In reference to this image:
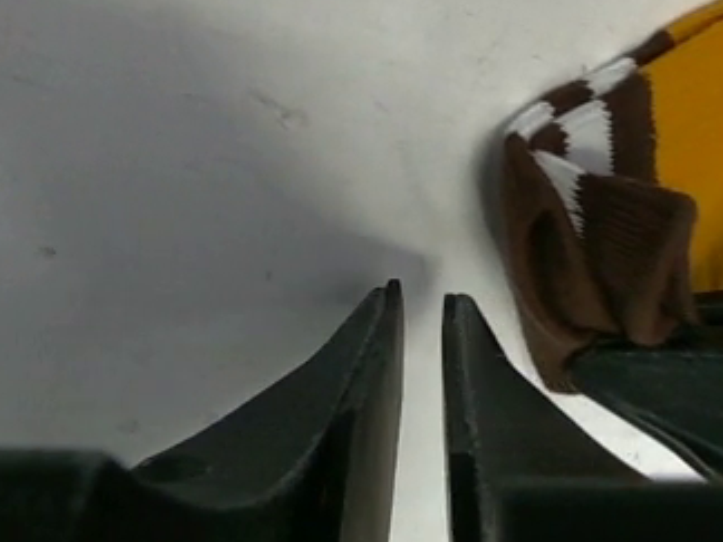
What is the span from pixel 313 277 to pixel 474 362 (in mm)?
45

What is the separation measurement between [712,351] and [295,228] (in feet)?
0.29

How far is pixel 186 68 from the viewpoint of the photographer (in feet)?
0.37

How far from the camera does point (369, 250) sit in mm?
149

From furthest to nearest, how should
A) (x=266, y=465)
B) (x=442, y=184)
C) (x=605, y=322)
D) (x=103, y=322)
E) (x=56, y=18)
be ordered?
(x=605, y=322)
(x=442, y=184)
(x=103, y=322)
(x=56, y=18)
(x=266, y=465)

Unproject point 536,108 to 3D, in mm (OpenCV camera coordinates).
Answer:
(31, -29, 150)

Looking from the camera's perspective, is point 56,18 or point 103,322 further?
point 103,322

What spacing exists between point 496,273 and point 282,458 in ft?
0.32

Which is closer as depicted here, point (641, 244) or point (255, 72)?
point (255, 72)

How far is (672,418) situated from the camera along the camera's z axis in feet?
0.61

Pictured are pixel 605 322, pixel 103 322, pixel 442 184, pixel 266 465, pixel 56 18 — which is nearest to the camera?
pixel 266 465

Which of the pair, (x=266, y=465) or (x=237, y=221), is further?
(x=237, y=221)

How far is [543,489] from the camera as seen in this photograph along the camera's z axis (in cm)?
3.4

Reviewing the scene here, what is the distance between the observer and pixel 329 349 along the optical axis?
4.49 inches

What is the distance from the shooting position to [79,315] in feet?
0.41

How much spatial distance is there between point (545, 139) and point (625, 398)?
0.214ft

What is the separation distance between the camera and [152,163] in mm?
117

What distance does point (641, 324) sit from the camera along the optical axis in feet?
0.55

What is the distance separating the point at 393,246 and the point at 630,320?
51 mm

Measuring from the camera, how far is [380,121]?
134 millimetres

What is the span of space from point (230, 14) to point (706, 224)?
0.433 feet

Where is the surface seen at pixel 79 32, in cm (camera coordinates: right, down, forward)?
(-3.2, -2.8, 10.2)

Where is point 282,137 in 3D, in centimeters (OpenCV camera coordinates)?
(-1.1, -1.9, 12.6)
